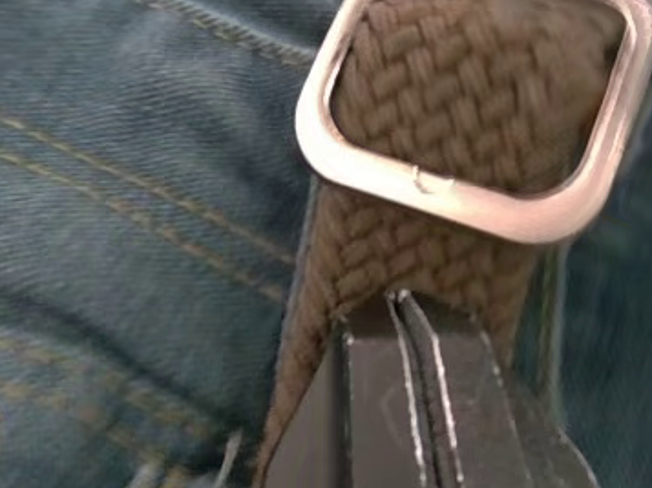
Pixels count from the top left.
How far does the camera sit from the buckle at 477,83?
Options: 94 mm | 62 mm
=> 94 mm
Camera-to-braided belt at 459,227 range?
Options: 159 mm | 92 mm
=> 92 mm
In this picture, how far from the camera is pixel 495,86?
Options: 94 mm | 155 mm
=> 94 mm
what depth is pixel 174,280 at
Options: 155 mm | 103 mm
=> 103 mm
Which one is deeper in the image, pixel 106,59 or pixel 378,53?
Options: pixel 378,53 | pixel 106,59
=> pixel 106,59
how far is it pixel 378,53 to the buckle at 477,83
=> 14 mm.
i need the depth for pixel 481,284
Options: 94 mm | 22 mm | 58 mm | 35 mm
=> 94 mm
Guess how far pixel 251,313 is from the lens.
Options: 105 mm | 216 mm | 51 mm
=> 105 mm
